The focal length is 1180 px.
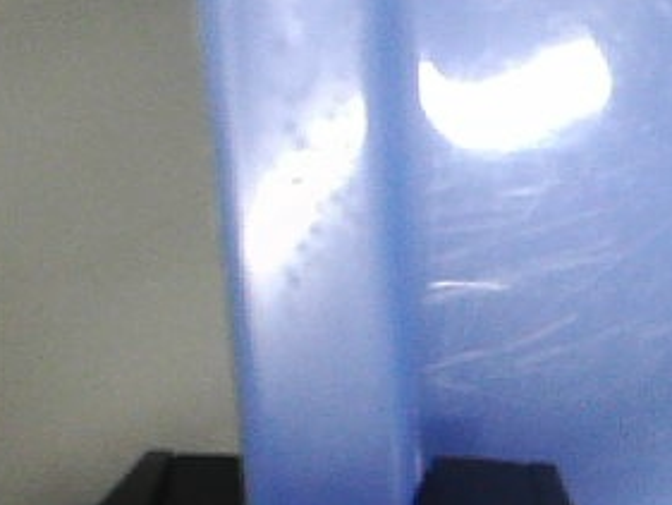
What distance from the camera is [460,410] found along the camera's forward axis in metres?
0.14

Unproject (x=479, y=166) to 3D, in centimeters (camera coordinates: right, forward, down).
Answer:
(1.7, 13.8, -1.0)

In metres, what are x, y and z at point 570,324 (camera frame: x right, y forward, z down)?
(0.028, 0.144, 0.009)

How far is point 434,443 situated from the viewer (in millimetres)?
141

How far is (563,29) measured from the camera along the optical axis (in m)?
0.14

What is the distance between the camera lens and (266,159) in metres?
0.09

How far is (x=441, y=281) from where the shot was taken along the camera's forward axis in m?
0.14

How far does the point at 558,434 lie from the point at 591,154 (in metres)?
0.04

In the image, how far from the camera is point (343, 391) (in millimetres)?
93

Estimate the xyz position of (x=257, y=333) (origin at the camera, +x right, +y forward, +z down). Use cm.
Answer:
(-0.6, 9.3, 0.6)

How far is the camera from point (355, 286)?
9.2cm

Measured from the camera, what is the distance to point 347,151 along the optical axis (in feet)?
0.29

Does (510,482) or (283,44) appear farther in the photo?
(510,482)

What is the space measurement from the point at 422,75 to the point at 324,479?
5.5 cm

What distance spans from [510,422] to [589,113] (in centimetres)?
3.9

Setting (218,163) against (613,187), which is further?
(613,187)

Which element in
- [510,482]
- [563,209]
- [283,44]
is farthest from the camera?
[563,209]

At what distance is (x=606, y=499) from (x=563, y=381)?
17mm

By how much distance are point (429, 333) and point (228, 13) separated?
0.06 metres

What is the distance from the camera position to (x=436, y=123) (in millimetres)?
135

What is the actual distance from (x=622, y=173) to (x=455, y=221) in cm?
2.1

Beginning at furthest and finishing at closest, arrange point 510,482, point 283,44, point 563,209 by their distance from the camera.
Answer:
point 563,209 > point 510,482 > point 283,44
